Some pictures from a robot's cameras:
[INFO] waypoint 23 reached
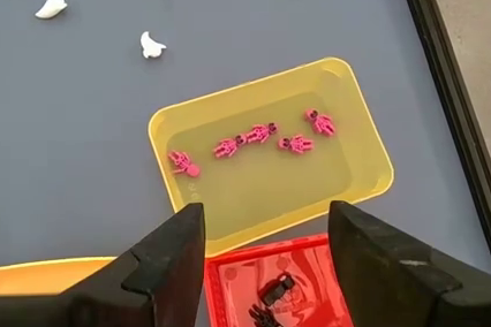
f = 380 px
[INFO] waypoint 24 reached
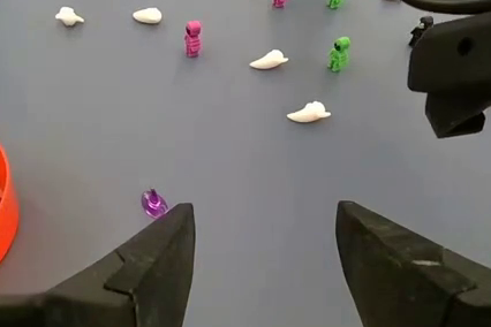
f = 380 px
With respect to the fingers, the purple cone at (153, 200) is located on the left.
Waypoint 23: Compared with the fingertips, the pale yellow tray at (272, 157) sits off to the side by 3.1 centimeters right.
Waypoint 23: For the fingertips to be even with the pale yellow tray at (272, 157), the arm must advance 25.7 centimeters.
